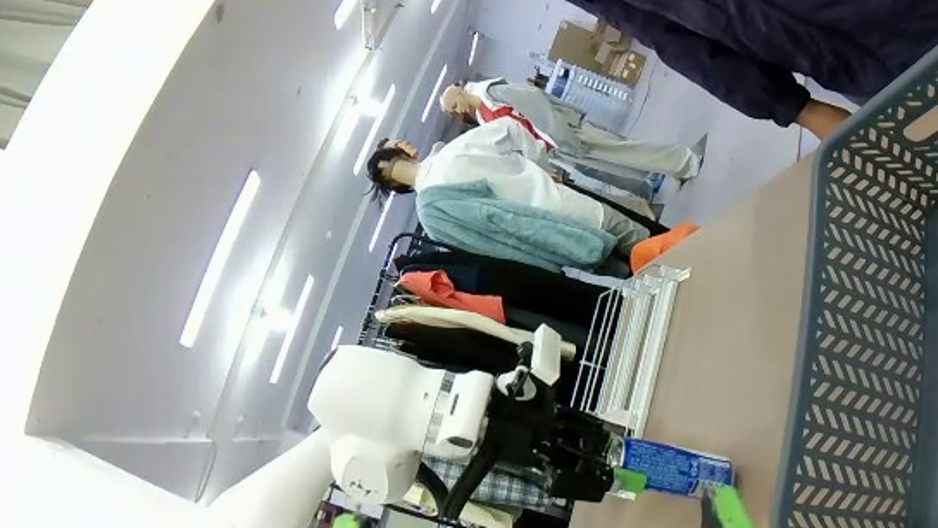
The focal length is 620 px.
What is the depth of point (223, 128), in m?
2.646
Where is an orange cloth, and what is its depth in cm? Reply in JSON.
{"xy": [435, 287], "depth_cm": 196.3}
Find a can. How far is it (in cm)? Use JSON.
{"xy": [645, 466], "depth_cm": 61.8}
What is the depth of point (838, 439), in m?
0.393
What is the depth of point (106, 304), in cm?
214.1
